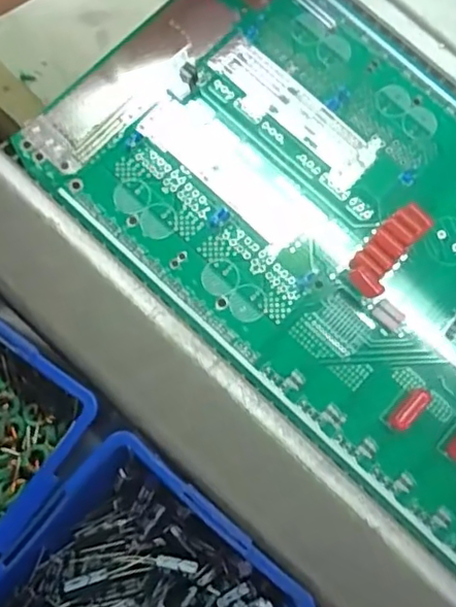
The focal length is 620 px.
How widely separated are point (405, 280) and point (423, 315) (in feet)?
0.063

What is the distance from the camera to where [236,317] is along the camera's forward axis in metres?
0.304

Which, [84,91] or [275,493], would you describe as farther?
[84,91]

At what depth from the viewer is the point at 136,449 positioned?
280 millimetres

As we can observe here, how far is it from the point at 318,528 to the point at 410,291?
0.391 feet

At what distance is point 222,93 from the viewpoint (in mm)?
323

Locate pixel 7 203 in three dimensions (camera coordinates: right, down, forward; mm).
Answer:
(-105, -49, 312)

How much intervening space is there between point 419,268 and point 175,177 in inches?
5.18

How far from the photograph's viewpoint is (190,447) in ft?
0.927

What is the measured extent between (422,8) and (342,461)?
0.237 meters

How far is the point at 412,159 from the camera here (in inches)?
12.34

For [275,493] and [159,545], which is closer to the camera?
[275,493]

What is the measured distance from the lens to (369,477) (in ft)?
0.942

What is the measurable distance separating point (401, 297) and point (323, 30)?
153mm

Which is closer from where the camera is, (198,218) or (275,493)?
(275,493)

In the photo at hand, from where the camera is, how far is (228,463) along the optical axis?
0.921 ft

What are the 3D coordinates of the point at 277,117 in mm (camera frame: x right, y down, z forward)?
(27, -98, 321)

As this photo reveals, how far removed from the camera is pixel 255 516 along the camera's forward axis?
276 mm

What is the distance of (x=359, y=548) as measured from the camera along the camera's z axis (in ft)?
0.900

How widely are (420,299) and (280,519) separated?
0.123 meters

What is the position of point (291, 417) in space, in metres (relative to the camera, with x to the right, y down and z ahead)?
(0.031, 0.053, 0.294)
